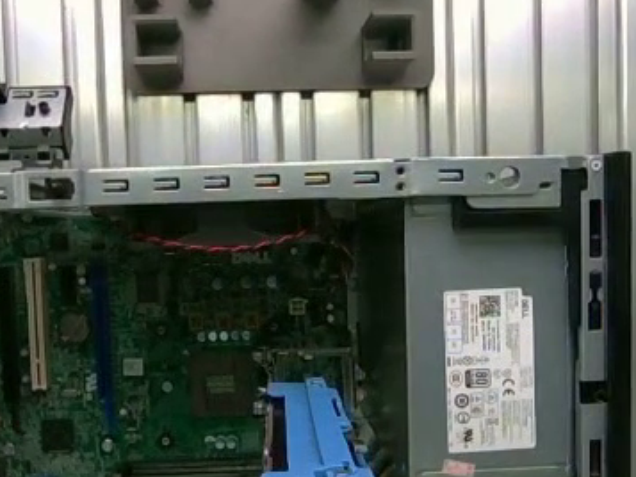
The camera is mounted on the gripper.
- If you measured straight from the silver power supply at x=490, y=363 to the motherboard at x=171, y=363 with a ruler, what would you get?
- 21.9 centimeters
- Is the motherboard at x=171, y=363 or the silver power supply at x=490, y=363 the nearer one?
- the silver power supply
- Give me the depth of the point at x=209, y=283.
- 46.2 centimeters
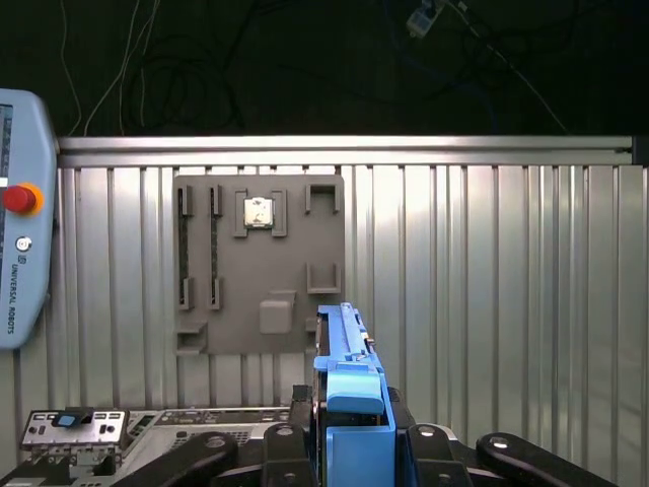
- If you measured straight from the ribbed aluminium counter at x=507, y=284 to the flat grey fixture plate at x=259, y=264 with a ruler, what would you get?
- 31.5 centimeters
- Is the flat grey fixture plate at x=259, y=264 or the small perforated metal bracket at x=72, y=426 the nearer one?
- the small perforated metal bracket
- Give me the depth of the ribbed aluminium counter at x=507, y=284.
- 51.0 centimeters
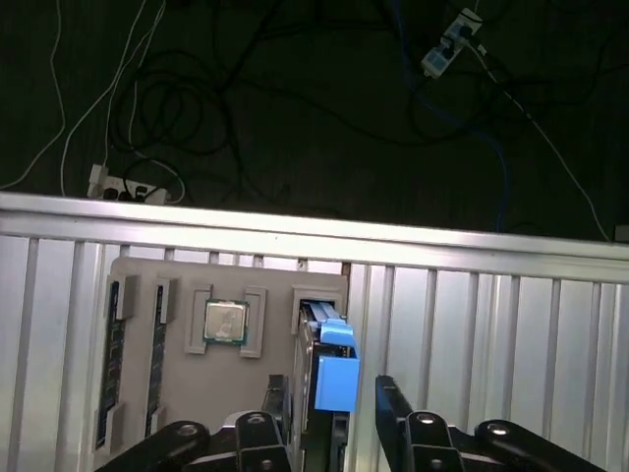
- If you measured straight from the ribbed table at x=472, y=325 to the grey holder tray at x=280, y=339 with a ruler, what would you get?
- 17.6 centimeters
- Is the disk at x=333, y=374 or the grey holder tray at x=280, y=339 the nearer one?
- the disk
- Give me the depth of the point at x=534, y=348.
- 35.9 centimeters
